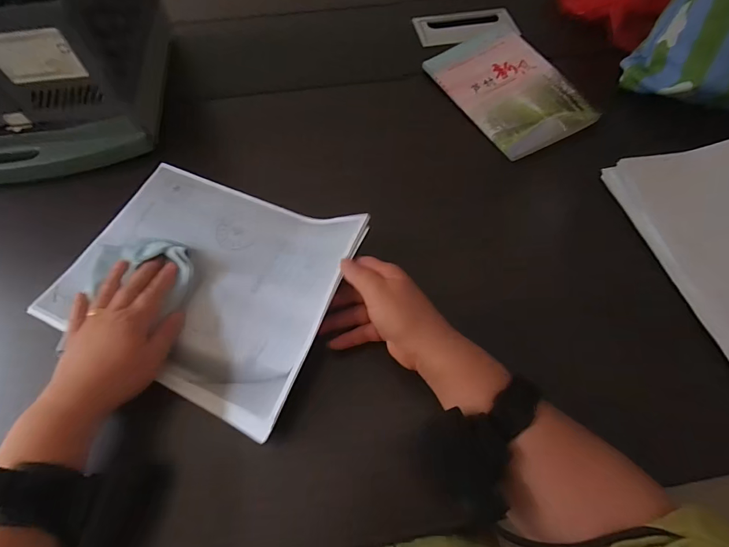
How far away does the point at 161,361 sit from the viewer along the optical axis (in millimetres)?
365

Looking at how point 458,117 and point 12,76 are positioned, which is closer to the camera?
point 12,76

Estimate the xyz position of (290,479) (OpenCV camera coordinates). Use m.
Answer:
(-0.064, 0.177, 0.340)

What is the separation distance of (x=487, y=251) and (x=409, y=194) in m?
0.139

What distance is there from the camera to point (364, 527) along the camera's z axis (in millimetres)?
332

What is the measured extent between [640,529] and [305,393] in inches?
10.31

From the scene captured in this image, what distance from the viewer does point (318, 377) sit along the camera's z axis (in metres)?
0.373

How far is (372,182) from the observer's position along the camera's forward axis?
1.892ft

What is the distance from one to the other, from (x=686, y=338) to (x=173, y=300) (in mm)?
515

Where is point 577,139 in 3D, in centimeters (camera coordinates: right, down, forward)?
(27.2, -17.2, 49.6)

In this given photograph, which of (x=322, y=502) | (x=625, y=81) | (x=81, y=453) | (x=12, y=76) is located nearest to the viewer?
(x=81, y=453)

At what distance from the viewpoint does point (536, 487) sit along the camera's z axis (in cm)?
27.2

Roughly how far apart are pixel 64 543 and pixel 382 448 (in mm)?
239

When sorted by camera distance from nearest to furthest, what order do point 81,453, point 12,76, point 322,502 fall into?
point 81,453 → point 322,502 → point 12,76

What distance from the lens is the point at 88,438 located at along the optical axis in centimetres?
30.3

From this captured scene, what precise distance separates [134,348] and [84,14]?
1.068 feet

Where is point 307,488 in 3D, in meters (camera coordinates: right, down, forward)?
(-0.049, 0.185, 0.341)

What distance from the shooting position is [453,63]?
547 millimetres

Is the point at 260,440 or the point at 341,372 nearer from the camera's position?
the point at 260,440

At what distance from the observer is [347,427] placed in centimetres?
36.3

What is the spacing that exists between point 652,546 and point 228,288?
0.390 metres

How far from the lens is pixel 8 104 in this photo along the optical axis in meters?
0.425

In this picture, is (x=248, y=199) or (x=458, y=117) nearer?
(x=248, y=199)
